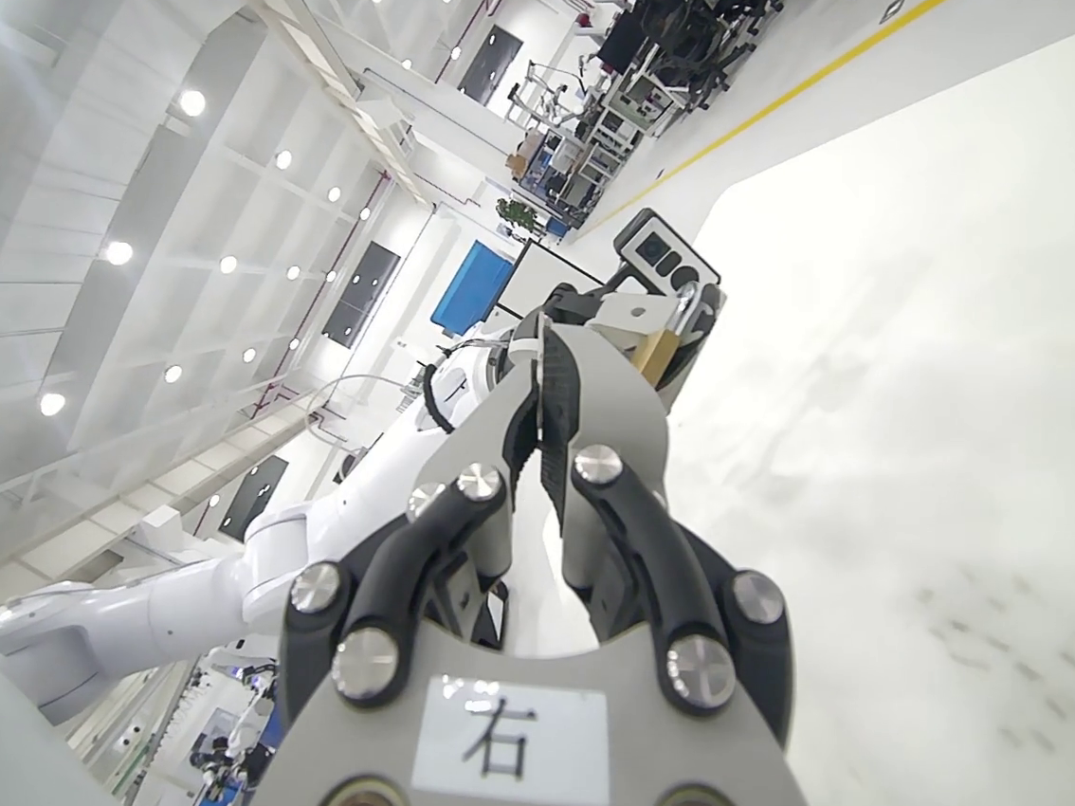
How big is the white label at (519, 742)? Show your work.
Physical size ≈ 2.4 cm
Edges: (420, 732), (608, 751)
Apparent size = √((608 - 420)² + (751 - 732)²) = 189 px
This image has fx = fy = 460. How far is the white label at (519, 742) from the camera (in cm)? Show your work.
Distance from the camera = focal length × physical size / apparent size = 460 × 2.4 / 189 = 5.8 cm
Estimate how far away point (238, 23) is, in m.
3.217
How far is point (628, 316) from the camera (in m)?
0.192
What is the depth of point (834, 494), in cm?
26.7
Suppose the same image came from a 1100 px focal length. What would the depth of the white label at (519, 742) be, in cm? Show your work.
Distance from the camera = focal length × physical size / apparent size = 1100 × 2.4 / 189 = 14.0 cm
